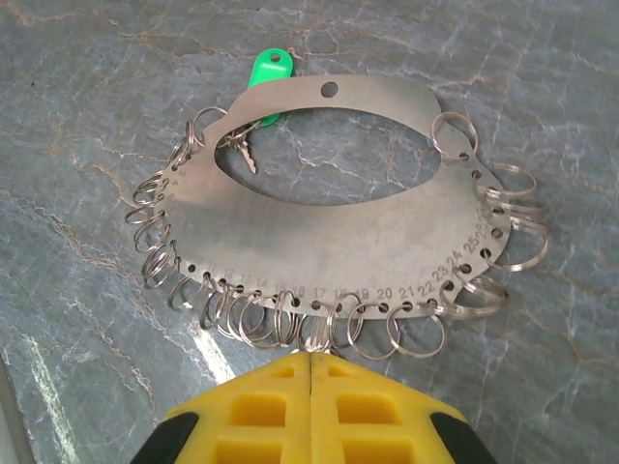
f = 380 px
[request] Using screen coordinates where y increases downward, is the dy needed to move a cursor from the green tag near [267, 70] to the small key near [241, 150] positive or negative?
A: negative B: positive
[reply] B: positive
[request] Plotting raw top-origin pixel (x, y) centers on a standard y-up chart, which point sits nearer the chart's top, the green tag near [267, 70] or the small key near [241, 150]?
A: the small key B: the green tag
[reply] A: the small key
